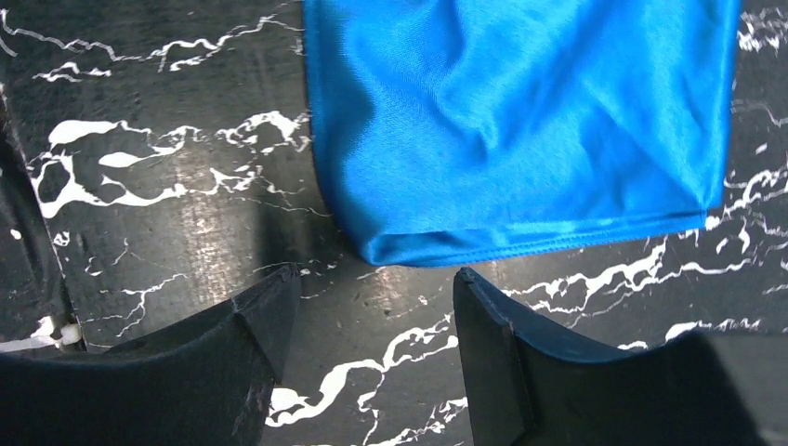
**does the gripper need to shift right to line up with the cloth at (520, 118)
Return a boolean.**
True

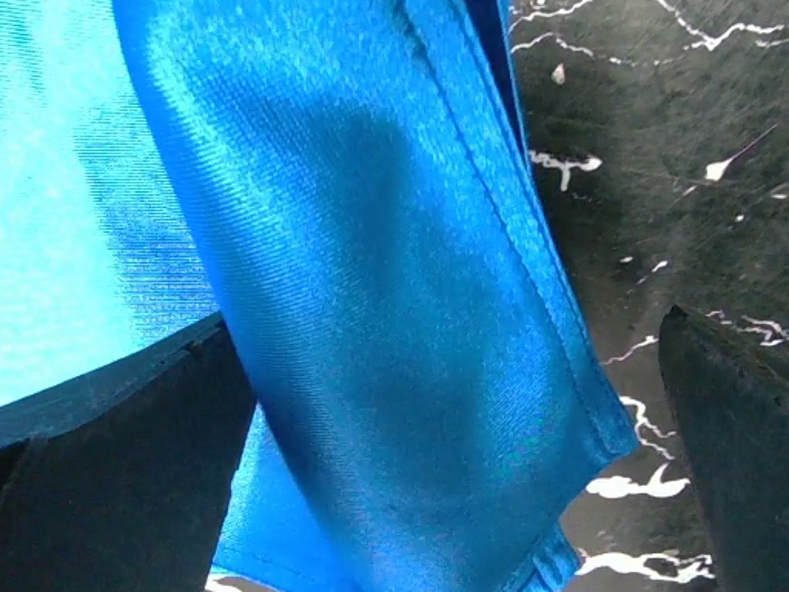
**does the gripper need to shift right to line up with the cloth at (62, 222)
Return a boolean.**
False

